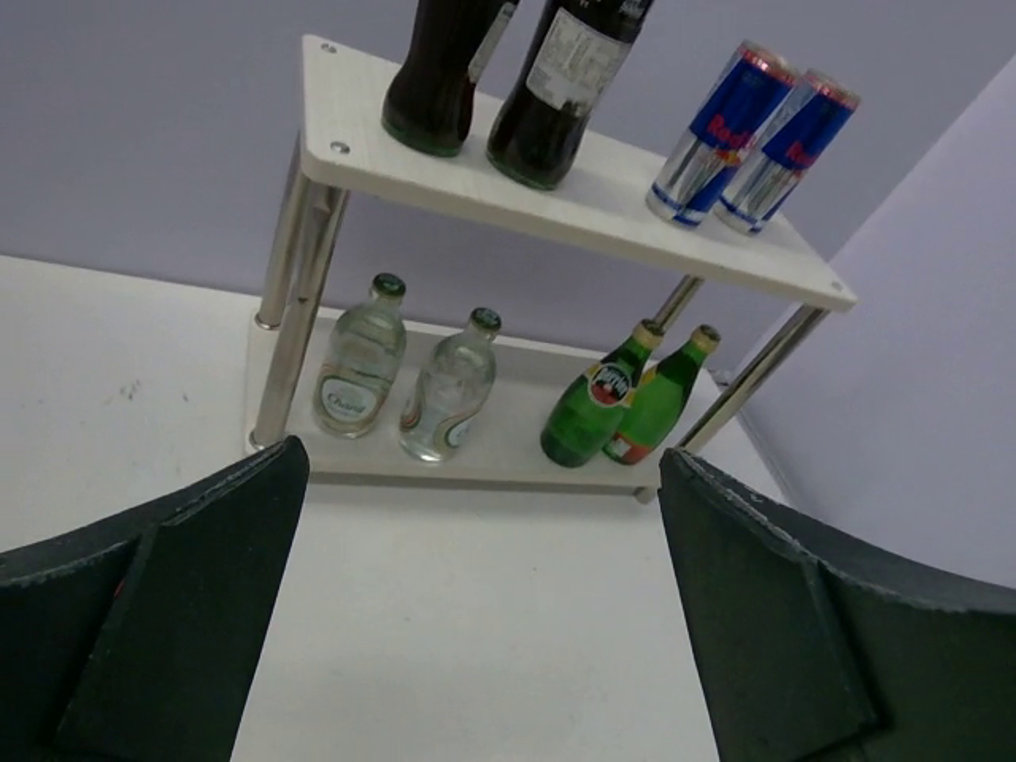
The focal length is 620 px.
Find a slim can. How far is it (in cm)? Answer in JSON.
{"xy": [756, 80], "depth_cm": 43.4}
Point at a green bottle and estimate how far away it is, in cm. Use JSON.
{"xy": [591, 408], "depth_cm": 61.8}
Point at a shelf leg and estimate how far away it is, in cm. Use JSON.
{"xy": [329, 199], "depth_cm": 38.1}
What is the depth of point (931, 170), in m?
0.846
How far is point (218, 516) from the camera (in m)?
0.106
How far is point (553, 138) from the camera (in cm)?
42.0
